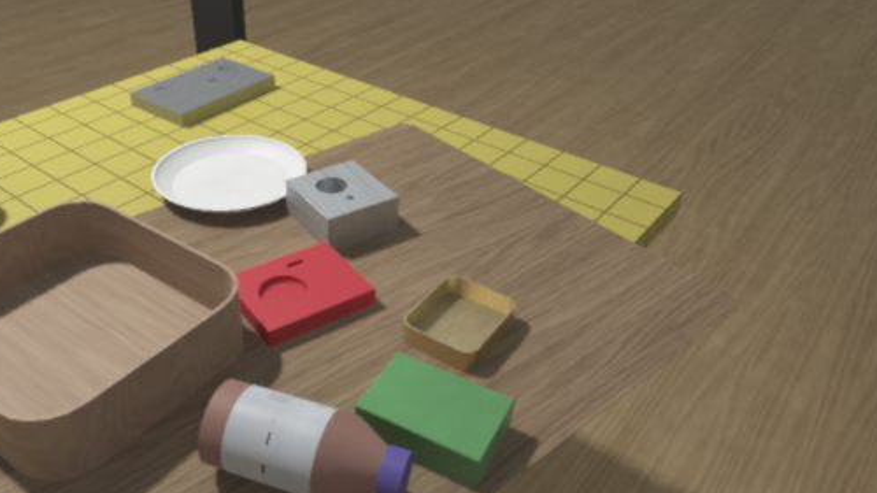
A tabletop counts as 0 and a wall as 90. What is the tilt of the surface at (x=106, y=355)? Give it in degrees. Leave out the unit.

0

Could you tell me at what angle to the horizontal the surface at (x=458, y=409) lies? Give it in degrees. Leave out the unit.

0

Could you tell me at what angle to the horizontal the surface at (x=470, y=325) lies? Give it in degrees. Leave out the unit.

0

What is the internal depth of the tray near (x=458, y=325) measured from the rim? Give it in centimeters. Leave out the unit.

1.6

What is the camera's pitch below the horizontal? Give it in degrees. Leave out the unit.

35

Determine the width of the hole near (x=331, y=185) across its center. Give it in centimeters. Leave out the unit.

2.9

